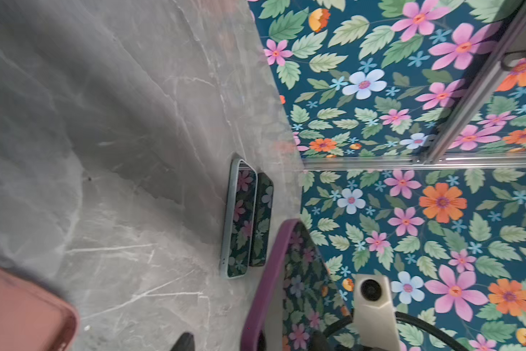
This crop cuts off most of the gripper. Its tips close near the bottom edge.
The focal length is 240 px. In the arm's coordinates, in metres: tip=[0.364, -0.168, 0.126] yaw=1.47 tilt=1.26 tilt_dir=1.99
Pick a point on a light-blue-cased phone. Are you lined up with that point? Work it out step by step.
Light-blue-cased phone: pixel (239, 217)
Going straight down, the gripper lands at: (63, 311)
Error right in the picture ≈ 0.210 m
Error up in the picture ≈ 0.045 m
Picture right, in the arm's axes = (cos(yaw), sin(yaw)) = (cos(1.47), sin(1.47)) = (0.101, 0.995)
Picture up, in the arm's axes = (-sin(yaw), cos(yaw)) = (-0.995, 0.101)
Move = error right * picture right + error up * picture up = 0.210 * (0.101, 0.995) + 0.045 * (-0.995, 0.101) = (-0.024, 0.213) m
Target = tip + move = (0.364, -0.168) + (-0.024, 0.213) = (0.340, 0.045) m
Distance to move = sqrt((-0.024)^2 + 0.213^2) = 0.214 m
Lined up (within 0.02 m)? 0.214 >= 0.02, so no
